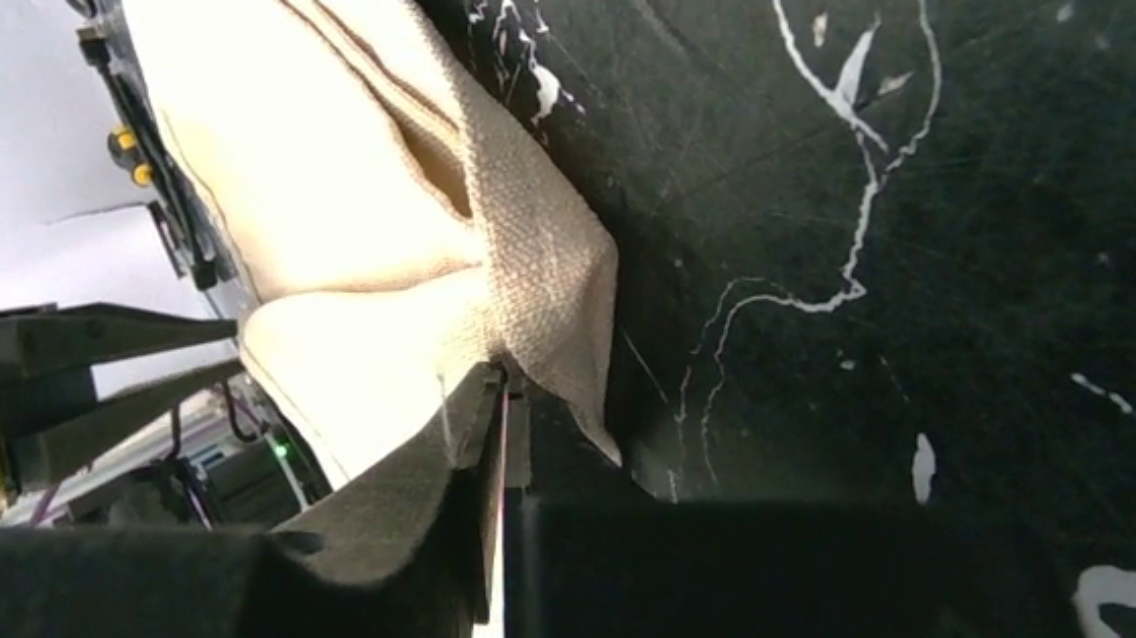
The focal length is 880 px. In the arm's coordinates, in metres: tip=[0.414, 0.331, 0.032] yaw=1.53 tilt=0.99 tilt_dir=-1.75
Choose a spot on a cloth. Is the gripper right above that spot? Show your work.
Cloth: pixel (383, 161)
Going straight down, the gripper lands at: (555, 350)
Gap right in the picture ≈ -0.052 m
Gap up in the picture ≈ 0.010 m
Picture right, in the arm's axes = (cos(yaw), sin(yaw)) = (cos(1.53), sin(1.53)) = (0.041, 0.999)
Picture up, in the arm's axes = (-sin(yaw), cos(yaw)) = (-0.999, 0.041)
Move = gap right × picture right + gap up × picture up = -0.052 × (0.041, 0.999) + 0.010 × (-0.999, 0.041) = (-0.012, -0.052) m
Goal = tip + move = (0.414, 0.331) + (-0.012, -0.052) = (0.402, 0.279) m
Length of the move = √((-0.012)² + (-0.052)²) = 0.053 m
Lined up (within 0.02 m)? 0.053 ≥ 0.02, so no
